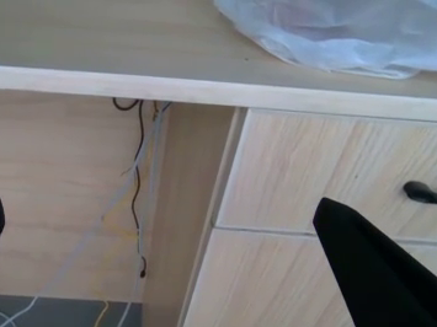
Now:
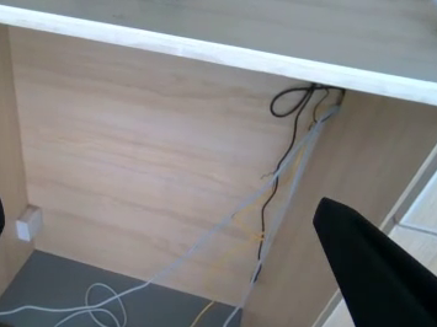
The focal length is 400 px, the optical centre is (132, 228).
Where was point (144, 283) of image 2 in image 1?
[34, 299]
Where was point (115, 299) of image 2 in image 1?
[7, 324]
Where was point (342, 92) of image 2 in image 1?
hidden
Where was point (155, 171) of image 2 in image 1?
[14, 185]
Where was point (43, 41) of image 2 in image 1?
out of view
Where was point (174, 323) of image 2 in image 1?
out of view
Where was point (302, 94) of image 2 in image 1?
hidden
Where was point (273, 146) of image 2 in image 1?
[126, 142]
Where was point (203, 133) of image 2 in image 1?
[52, 138]
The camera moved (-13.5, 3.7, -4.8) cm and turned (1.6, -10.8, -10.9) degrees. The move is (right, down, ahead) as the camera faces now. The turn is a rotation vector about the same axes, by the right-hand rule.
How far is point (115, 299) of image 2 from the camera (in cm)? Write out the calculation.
Match in image 1: (7, 324)
Lens distortion: small
Without the rotation = (7, 324) rotated by (-1.6, 10.8, 10.9) degrees = (69, 314)
Disparity in x = 69 − 115 = -46 px
Pixels from centre = 69 − 132 = -63 px
Depth = (focal length × move right − pixels from centre × move ahead) / disparity = (400 × (-13.5) − (-63) × (-4.8)) / (-46) = (-5400 − 302.4) / (-46) = -5702.4 / (-46) = 124.0 cm
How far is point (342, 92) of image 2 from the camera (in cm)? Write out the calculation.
Match in image 1: hidden, so can't triangulate
Depth ≈ 76.3 cm
